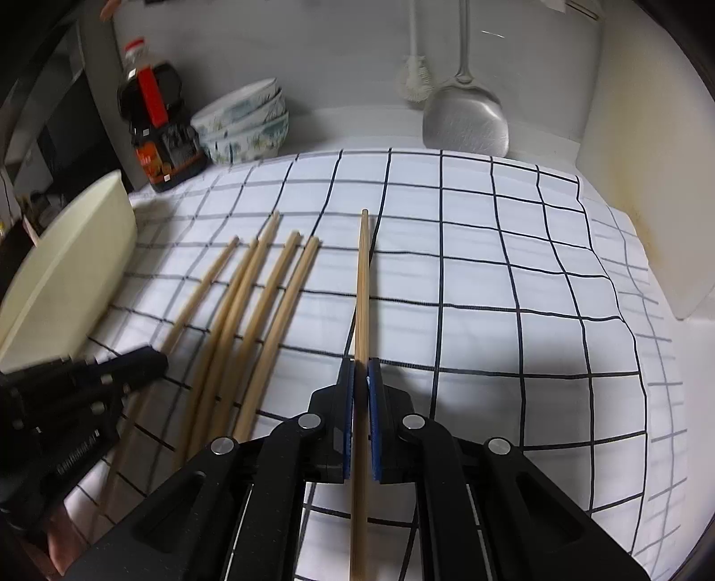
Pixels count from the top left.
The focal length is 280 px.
Q1. How far away does pixel (x=537, y=449) sit from the point where this was shot? (Unit: inches)
A1. 3.9

Q2. How far away does pixel (x=385, y=522) sit from the point where this was shot? (Unit: inches)
A2. 3.6

Q3. How far away does pixel (x=373, y=84) sit from the point where this was shot? (Unit: inches)
A3. 10.6

Q4. How far away does pixel (x=497, y=198) sit from the point where this was shot? (Unit: inches)
A4. 7.8

